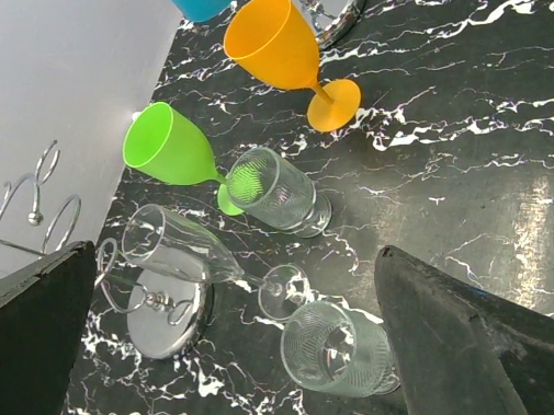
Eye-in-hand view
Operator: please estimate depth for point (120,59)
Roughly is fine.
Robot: 83 cm.
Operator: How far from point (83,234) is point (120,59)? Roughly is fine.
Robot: 32 cm.
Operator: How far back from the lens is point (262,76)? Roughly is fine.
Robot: 50 cm.
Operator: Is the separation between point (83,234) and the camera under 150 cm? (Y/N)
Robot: Y.
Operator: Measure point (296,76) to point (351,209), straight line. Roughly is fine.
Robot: 16 cm.
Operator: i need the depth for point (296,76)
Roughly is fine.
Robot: 51 cm.
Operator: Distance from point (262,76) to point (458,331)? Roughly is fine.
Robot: 44 cm.
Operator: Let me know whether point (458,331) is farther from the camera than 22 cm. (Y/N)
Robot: N.
